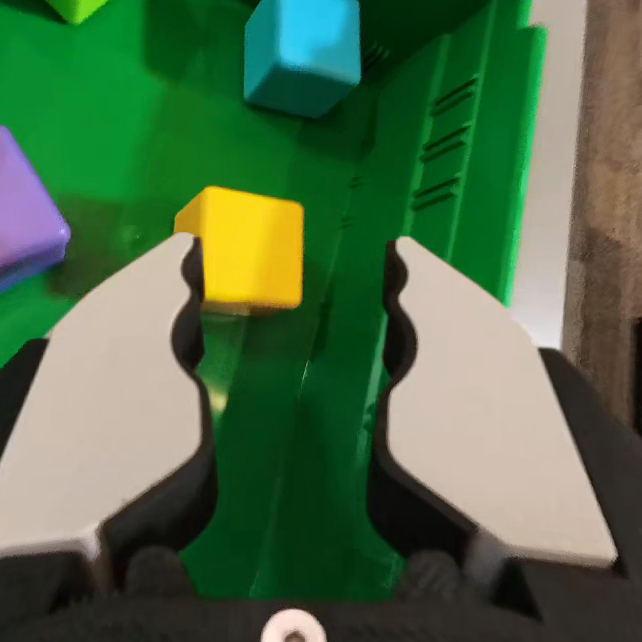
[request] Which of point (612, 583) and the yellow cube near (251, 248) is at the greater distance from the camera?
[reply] The yellow cube near (251, 248)
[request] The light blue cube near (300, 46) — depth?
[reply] 8.5in
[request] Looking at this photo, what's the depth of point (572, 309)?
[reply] 56.4in
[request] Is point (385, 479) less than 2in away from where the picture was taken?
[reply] No
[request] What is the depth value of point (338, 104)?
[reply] 10.7in
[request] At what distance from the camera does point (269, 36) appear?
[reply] 8.6in
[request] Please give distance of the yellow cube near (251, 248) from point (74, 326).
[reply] 4.3in
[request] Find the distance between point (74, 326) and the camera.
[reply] 3.7in
